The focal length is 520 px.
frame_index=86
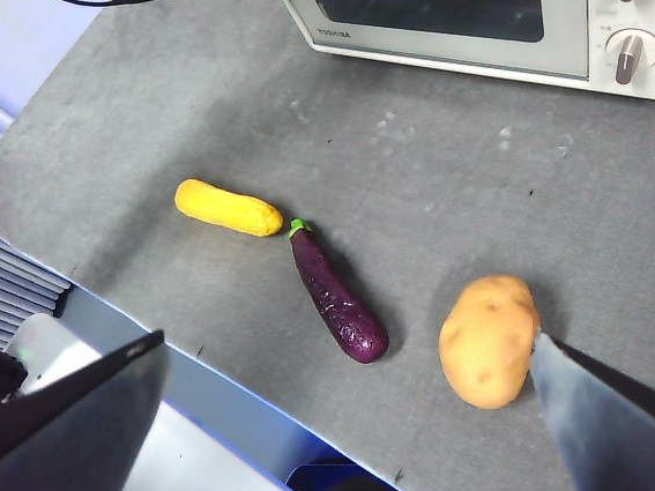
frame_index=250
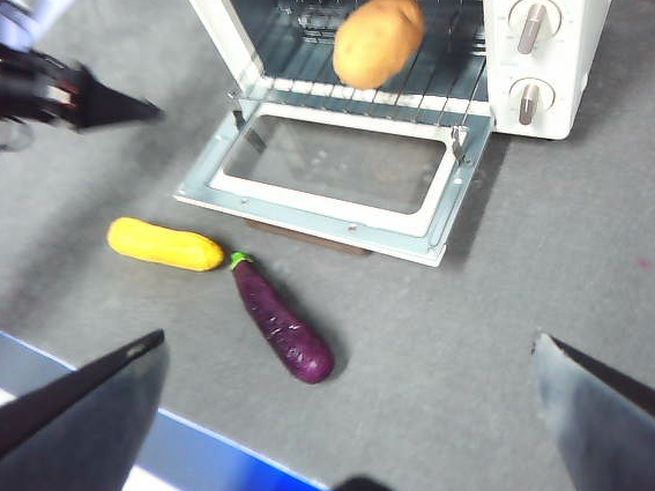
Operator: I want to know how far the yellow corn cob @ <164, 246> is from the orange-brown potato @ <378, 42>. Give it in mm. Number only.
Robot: 285
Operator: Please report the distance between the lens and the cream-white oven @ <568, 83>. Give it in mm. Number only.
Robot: 408
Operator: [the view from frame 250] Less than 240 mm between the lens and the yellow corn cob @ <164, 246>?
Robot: No
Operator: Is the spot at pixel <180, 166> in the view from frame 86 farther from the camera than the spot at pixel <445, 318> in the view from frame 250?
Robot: Yes
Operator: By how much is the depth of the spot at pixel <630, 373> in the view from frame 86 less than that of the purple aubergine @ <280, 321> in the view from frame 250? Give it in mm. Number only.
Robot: 96
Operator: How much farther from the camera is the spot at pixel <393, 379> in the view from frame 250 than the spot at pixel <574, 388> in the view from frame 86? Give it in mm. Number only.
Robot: 318
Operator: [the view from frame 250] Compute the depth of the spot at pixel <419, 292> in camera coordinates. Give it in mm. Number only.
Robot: 460
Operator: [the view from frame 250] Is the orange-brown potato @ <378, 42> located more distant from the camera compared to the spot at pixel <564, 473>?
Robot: Yes
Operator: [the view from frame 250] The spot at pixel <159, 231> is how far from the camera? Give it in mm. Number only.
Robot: 542
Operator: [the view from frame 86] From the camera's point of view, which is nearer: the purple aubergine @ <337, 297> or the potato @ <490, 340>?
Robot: potato
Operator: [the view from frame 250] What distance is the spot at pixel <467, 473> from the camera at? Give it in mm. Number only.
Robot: 376
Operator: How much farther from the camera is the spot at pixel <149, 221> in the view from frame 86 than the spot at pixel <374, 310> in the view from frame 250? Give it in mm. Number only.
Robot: 143
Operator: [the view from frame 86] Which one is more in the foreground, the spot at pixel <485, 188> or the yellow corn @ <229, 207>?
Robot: spot at pixel <485, 188>
